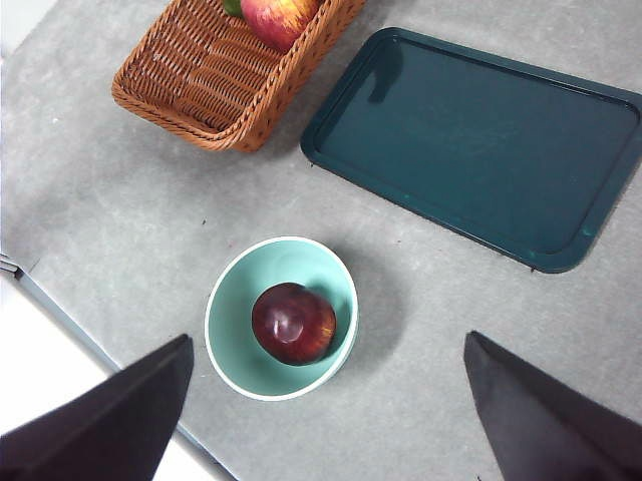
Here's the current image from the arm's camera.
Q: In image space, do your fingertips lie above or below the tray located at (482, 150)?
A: Below
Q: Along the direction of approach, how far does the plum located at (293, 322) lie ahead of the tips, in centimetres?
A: ~17.8 cm
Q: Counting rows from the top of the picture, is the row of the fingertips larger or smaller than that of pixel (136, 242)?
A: Larger
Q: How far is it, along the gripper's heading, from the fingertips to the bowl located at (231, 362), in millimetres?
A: ~189 mm
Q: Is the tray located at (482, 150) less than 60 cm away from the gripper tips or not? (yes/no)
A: Yes
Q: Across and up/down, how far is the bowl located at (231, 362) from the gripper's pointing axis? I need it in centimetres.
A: Left by 7.6 cm, down by 14.4 cm
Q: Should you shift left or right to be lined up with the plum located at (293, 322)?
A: Left
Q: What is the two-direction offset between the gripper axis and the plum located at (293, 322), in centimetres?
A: Left by 2.6 cm, down by 10.2 cm
